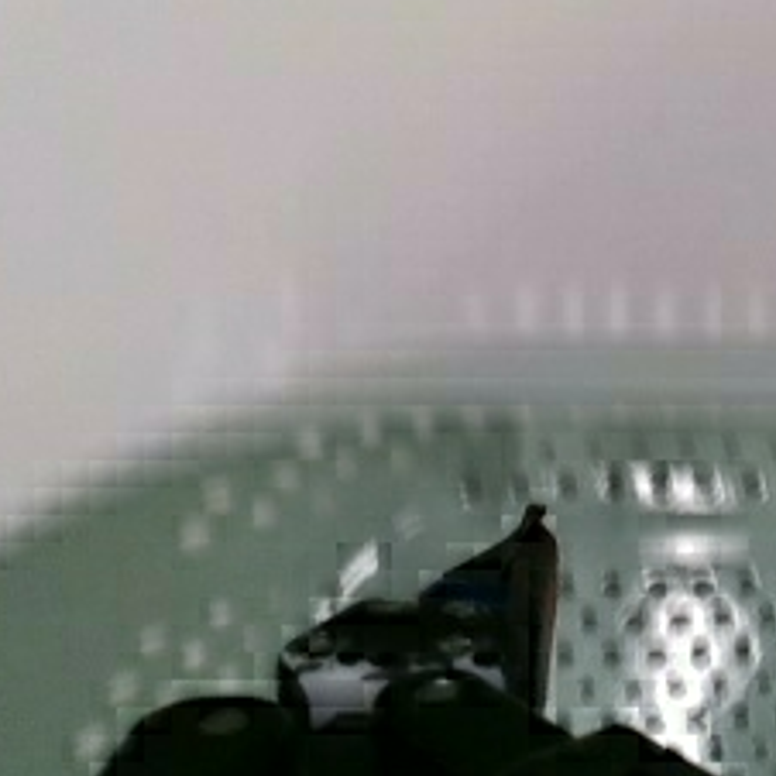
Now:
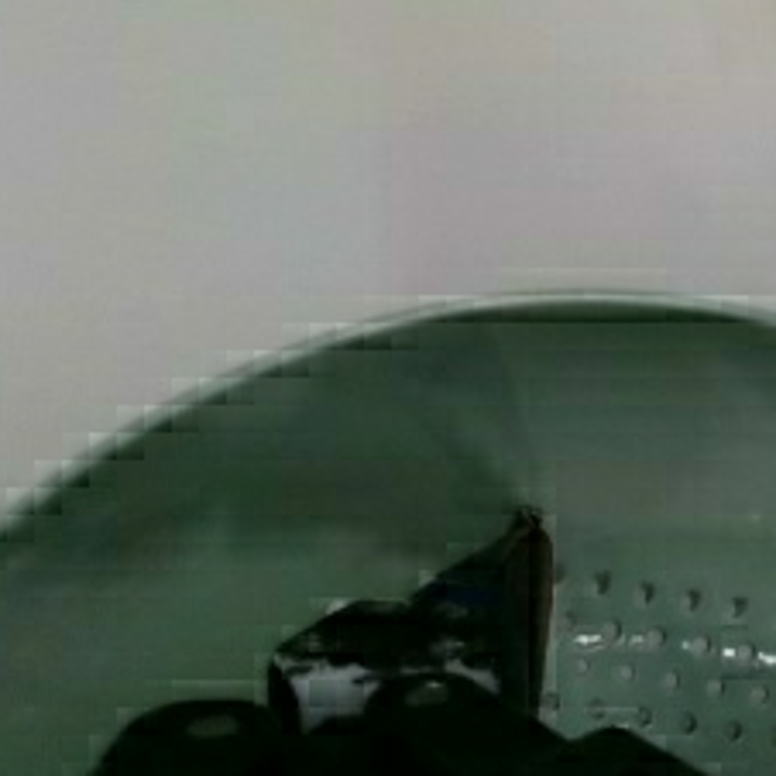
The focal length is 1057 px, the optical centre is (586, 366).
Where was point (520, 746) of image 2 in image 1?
on the gripper
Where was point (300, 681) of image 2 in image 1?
on the gripper
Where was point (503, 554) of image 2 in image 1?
on the gripper
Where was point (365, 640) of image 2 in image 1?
on the gripper
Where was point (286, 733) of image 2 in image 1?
on the gripper
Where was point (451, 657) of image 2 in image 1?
on the gripper
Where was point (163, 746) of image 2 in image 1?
on the gripper
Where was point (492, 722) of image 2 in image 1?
on the gripper
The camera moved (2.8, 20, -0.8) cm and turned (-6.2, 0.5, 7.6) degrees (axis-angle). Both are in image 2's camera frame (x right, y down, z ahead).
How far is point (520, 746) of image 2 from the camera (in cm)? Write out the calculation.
Match in image 1: it moves with the camera, so can't triangulate
Estimated depth ≈ 9.3 cm
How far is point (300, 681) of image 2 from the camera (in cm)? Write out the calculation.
Match in image 1: it moves with the camera, so can't triangulate
Estimated depth ≈ 10.5 cm
